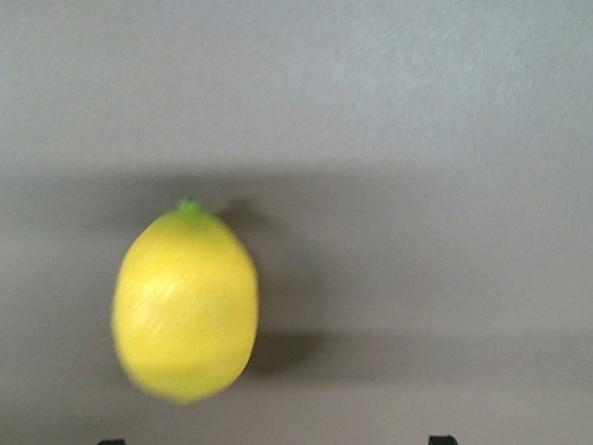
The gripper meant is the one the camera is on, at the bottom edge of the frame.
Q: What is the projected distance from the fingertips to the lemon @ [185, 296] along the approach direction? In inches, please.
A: Still 1.3 in.
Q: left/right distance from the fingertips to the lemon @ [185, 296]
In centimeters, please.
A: Something like 3.7 cm to the left.
